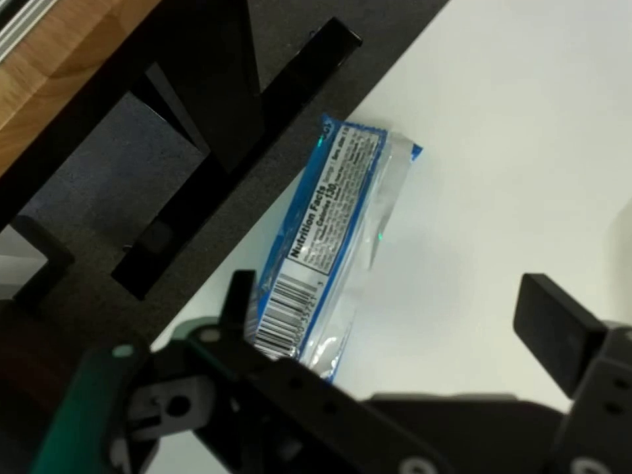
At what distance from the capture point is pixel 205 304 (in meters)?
0.23

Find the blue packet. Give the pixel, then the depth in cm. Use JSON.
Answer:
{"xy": [324, 231], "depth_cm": 20.0}

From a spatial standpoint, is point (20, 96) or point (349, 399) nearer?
point (349, 399)

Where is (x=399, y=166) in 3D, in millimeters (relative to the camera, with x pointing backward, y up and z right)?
(-216, 31, 37)

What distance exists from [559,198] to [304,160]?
0.77 m

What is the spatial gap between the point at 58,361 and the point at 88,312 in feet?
0.70

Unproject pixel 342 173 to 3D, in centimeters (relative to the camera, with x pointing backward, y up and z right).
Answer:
(-20.9, 2.7, 1.1)

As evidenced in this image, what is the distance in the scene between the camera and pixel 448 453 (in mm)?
82

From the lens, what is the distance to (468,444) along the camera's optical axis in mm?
85

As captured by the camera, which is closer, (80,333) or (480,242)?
(480,242)

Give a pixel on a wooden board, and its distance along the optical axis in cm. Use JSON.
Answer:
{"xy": [29, 85], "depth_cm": 24.7}

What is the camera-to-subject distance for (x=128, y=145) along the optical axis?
97.8 centimetres

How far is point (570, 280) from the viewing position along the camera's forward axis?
9.31 inches

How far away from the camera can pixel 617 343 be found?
115 millimetres

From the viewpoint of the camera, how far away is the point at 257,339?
0.634 feet

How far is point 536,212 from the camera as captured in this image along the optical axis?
237 mm

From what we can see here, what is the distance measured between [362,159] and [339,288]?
5.8 cm

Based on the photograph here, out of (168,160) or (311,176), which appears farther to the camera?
(168,160)

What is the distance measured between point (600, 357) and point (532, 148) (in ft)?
0.52
